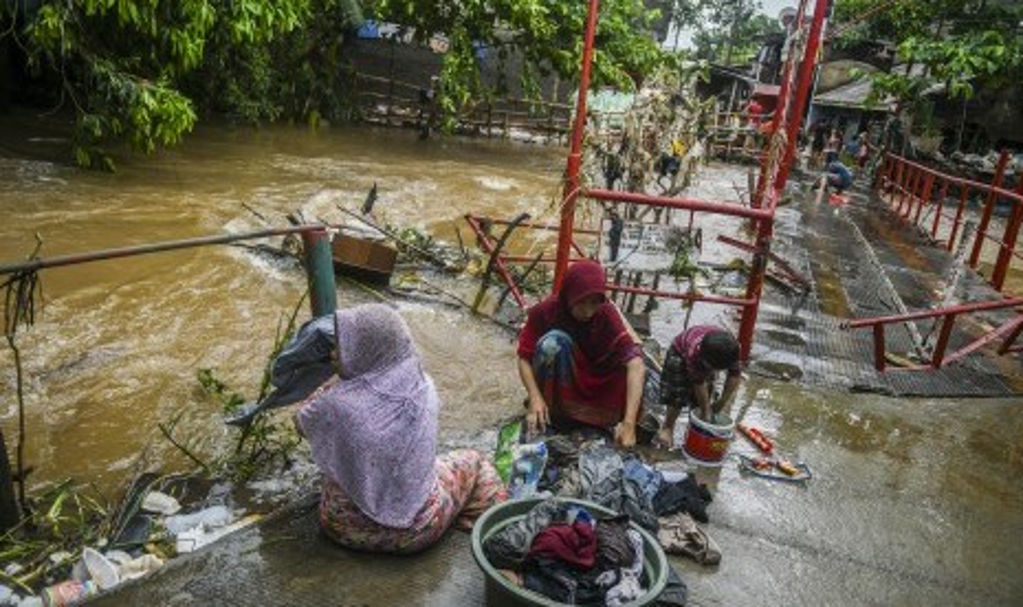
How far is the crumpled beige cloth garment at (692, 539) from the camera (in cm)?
343.2
